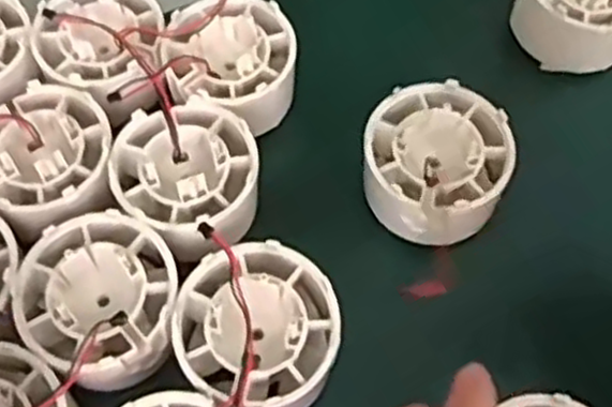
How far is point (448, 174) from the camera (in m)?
0.272
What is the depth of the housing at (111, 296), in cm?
26.0
